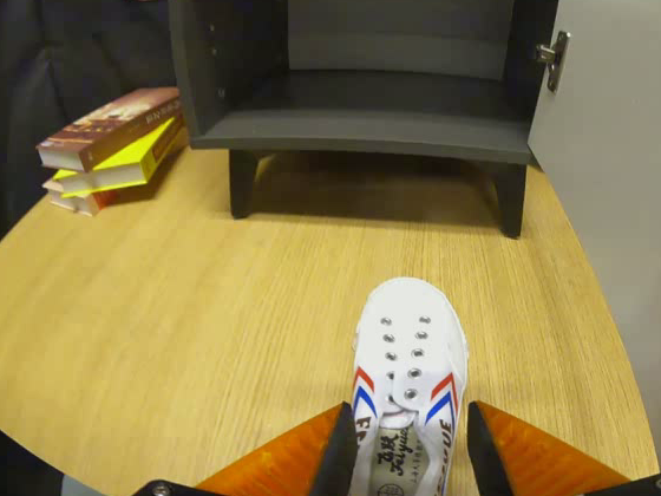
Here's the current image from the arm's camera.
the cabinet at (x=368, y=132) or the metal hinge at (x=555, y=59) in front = The metal hinge.
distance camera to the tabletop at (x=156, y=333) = 331 mm.
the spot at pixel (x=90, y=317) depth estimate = 349 mm.
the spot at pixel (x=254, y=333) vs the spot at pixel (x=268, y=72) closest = The spot at pixel (x=254, y=333).
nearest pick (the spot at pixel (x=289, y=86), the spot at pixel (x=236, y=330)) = The spot at pixel (x=236, y=330).
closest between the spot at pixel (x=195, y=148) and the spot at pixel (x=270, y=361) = The spot at pixel (x=270, y=361).
